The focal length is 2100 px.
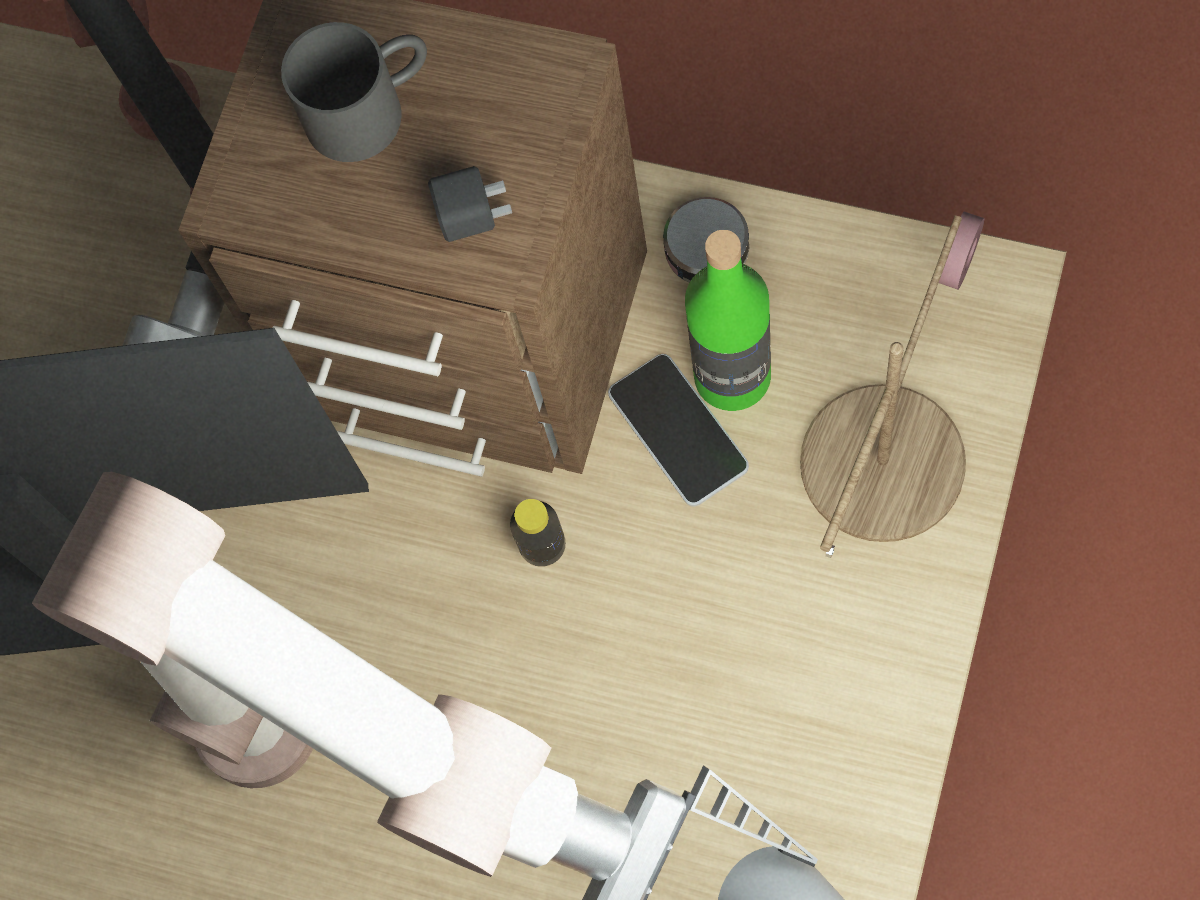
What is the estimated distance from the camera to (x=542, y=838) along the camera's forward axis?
4.656ft

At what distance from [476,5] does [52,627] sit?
1.48m

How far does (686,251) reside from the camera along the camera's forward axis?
207.5 centimetres

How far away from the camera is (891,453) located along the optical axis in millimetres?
2010

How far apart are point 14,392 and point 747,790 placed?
752 mm

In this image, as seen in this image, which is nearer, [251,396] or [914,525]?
[251,396]

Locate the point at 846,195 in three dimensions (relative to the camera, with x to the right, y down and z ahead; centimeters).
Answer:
(35.6, -36.7, 302.9)

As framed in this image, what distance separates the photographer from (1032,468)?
112.99 inches

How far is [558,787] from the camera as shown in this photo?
4.695 feet

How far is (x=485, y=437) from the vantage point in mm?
1978

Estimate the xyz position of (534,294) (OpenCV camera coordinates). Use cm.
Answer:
(-5.2, -12.3, 166.6)

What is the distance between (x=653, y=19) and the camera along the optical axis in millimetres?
3153

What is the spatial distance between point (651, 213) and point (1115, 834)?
1.11 metres

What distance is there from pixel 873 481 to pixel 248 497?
1.928 feet

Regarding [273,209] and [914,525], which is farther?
[914,525]

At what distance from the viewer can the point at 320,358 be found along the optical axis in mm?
1889

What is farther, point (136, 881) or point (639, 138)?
point (639, 138)
